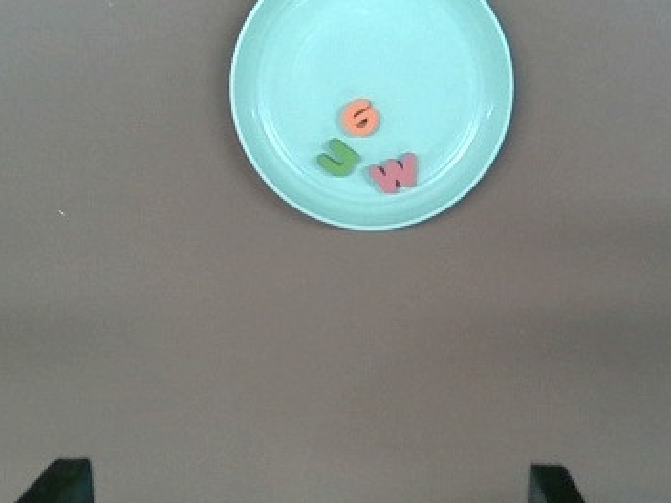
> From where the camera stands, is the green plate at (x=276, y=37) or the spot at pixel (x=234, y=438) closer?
The closer one is the green plate at (x=276, y=37).
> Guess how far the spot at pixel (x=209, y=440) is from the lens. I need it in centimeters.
It's about 61.6 centimeters away.
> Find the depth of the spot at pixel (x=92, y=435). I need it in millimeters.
The spot at pixel (x=92, y=435) sits about 618 millimeters away.
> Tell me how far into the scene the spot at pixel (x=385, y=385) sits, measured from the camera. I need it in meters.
I'd estimate 0.598 meters.
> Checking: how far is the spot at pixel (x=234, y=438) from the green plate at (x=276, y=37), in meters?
They're about 0.321 meters apart.
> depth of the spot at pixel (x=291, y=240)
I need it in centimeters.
Close to 56.8 centimeters.
